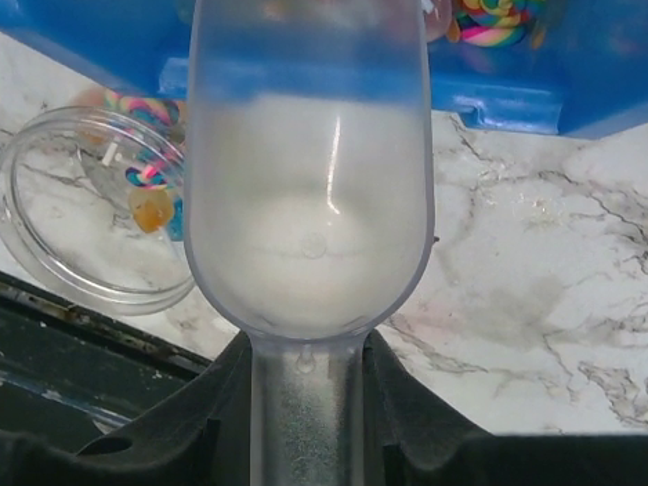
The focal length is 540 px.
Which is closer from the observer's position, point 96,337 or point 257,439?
point 257,439

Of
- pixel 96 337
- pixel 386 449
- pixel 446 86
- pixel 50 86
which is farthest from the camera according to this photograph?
pixel 96 337

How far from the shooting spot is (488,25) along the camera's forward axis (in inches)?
6.82

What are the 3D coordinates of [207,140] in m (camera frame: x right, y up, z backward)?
(-0.026, 0.023, -0.125)

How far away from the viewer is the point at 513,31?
17.4 centimetres

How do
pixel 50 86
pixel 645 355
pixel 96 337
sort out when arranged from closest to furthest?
pixel 50 86
pixel 645 355
pixel 96 337

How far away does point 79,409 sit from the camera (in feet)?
1.188

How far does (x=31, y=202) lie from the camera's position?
273 mm

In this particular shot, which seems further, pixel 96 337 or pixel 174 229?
pixel 96 337

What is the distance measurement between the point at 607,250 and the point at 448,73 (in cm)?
14.3

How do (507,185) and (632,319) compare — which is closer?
(507,185)

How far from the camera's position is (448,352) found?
0.302 metres

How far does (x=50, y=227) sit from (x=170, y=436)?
24.0 cm

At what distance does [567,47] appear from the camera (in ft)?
0.529

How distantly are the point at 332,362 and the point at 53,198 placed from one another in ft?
0.685

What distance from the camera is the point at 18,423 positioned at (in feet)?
1.248

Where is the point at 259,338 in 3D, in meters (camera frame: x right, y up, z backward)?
(-0.014, -0.021, -0.120)

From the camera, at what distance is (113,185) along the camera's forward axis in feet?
0.862

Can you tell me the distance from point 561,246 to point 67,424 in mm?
340

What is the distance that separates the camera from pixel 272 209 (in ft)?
0.392

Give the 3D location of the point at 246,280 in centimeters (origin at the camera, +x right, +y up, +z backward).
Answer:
(-1.7, -0.8, -11.9)

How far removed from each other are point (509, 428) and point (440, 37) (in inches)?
10.05
